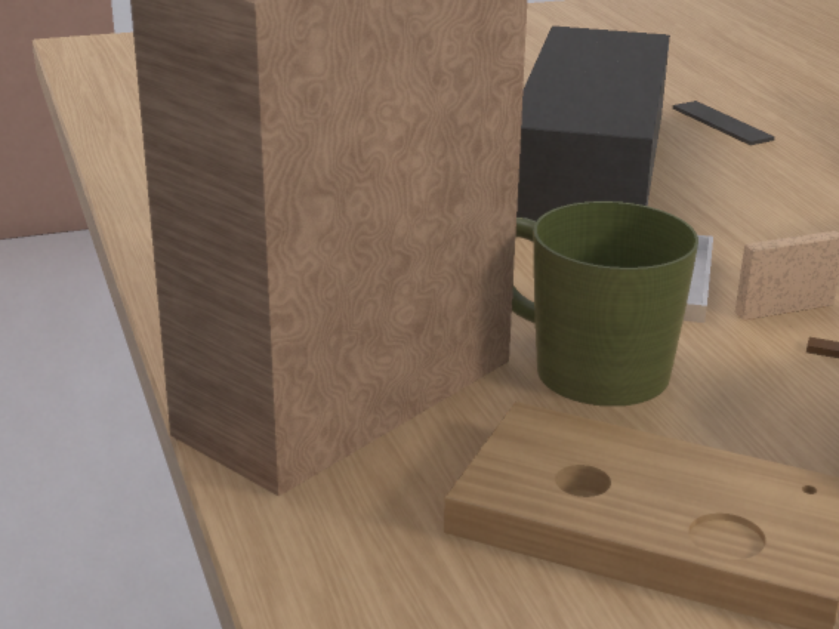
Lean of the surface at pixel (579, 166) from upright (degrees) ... 0
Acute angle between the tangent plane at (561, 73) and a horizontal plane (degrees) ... 0
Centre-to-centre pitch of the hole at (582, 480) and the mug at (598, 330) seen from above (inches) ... 5
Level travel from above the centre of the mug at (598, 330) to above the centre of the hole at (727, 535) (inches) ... 6
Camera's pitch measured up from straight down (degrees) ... 62
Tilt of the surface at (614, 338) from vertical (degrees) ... 5
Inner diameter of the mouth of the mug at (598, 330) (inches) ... 3
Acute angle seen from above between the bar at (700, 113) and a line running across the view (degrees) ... 61
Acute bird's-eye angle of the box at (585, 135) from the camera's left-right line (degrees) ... 78
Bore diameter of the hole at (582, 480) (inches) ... 1
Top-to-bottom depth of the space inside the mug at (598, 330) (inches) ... 3
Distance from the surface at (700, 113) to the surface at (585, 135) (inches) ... 10
